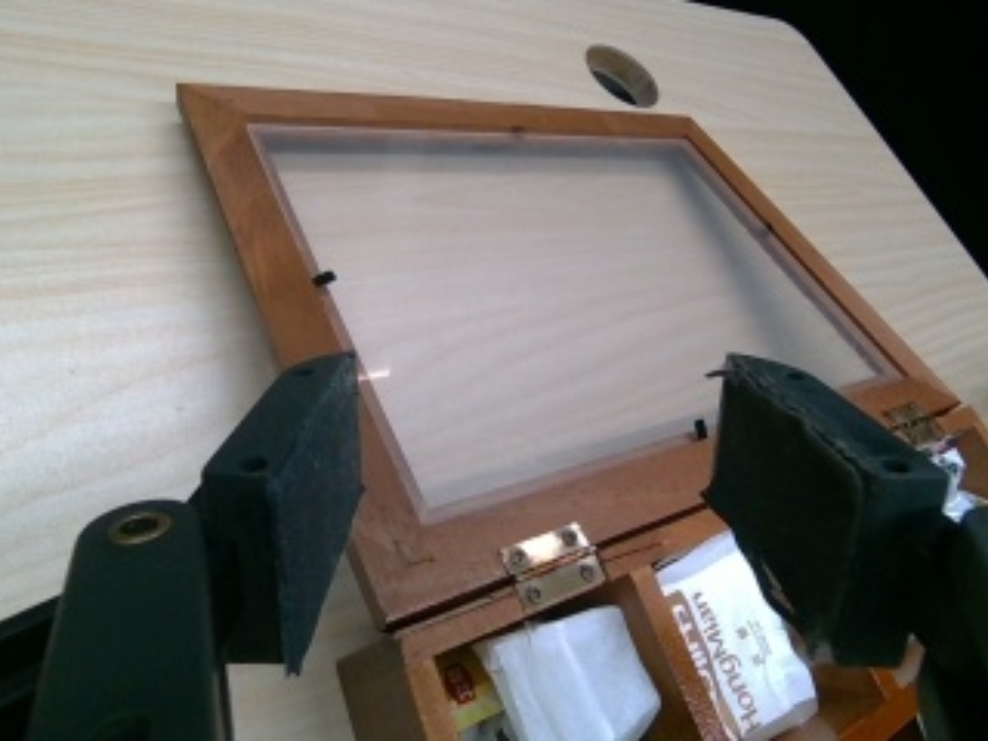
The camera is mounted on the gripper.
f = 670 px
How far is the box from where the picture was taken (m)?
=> 0.282 m
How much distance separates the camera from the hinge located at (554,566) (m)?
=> 0.156 m
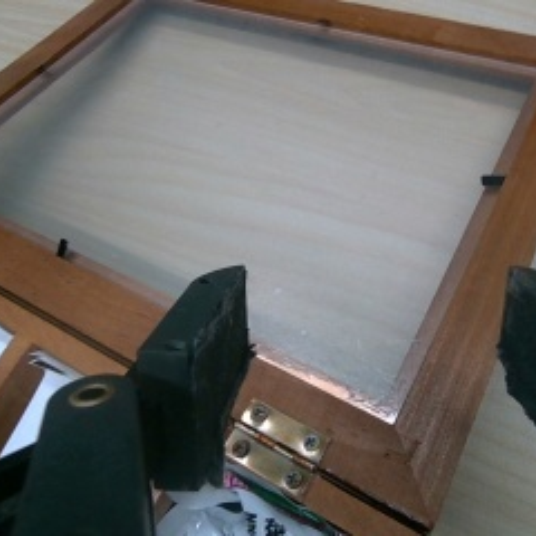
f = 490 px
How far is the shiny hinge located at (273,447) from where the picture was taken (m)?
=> 0.121 m
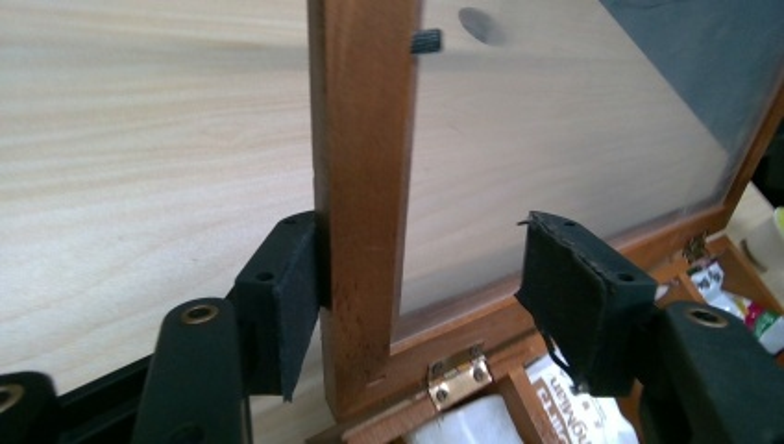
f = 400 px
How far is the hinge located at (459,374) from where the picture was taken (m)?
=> 0.132 m
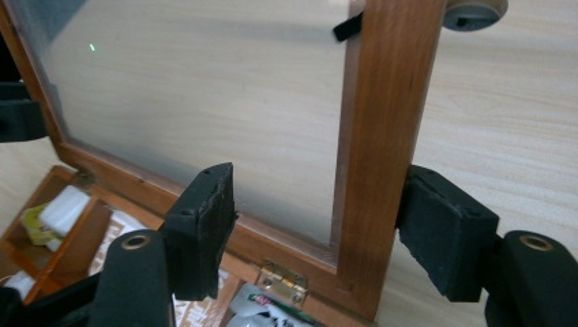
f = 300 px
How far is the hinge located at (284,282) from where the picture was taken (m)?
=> 0.137 m
